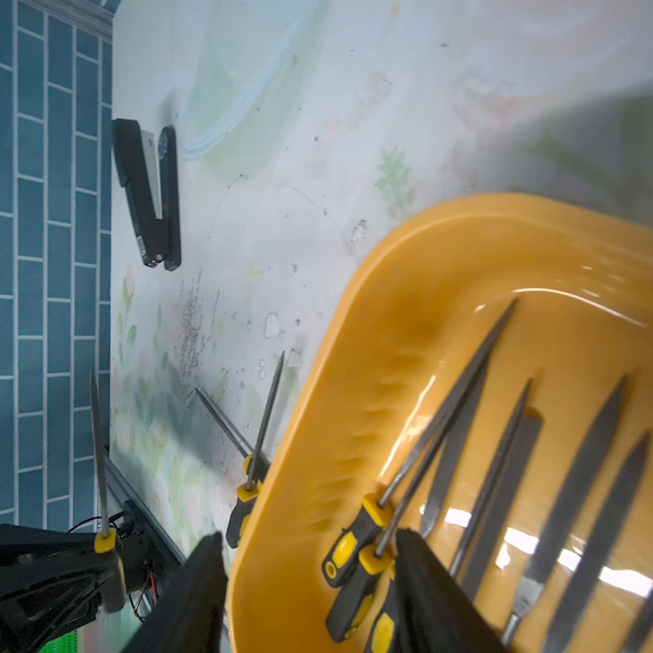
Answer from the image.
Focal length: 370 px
Q: what's the side-to-side gap from the fingers to the black-and-yellow handle at (372, 520)
Roughly is fine.
A: Right by 38 mm.
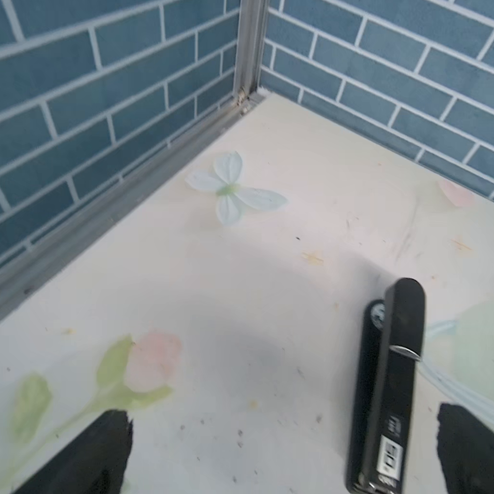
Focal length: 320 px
Q: what's the side-to-side gap from the fingers to the black stapler at (394, 317)
Roughly is fine.
A: Right by 85 mm.
